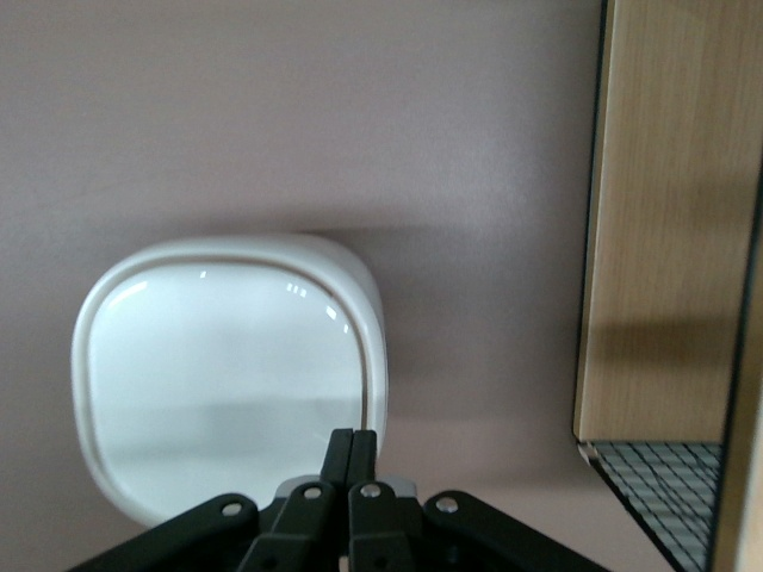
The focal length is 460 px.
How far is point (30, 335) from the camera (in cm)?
31.5
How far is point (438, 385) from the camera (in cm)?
31.6
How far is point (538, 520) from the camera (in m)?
0.333
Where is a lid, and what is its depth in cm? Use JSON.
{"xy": [227, 381], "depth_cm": 19.2}
